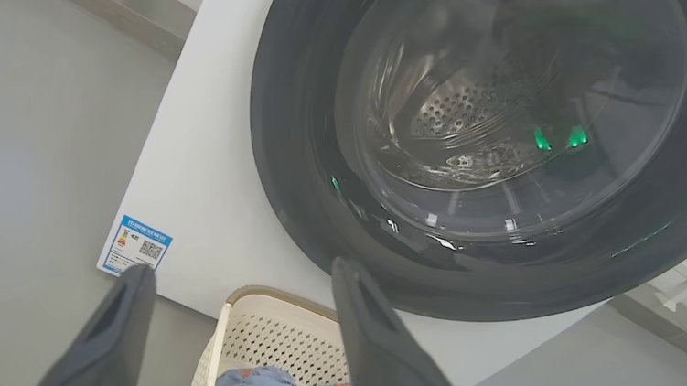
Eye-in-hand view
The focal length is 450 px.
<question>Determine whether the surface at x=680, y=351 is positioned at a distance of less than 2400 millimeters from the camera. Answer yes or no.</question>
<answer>Yes.</answer>
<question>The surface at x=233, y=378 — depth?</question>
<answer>The distance from the camera to the surface at x=233, y=378 is 525 millimeters.</answer>
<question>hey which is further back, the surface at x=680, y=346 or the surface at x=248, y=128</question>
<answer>Of the surface at x=680, y=346 and the surface at x=248, y=128, the camera is farther from the surface at x=680, y=346.</answer>
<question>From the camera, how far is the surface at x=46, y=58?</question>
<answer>The distance between the lens and the surface at x=46, y=58 is 832 millimeters.</answer>
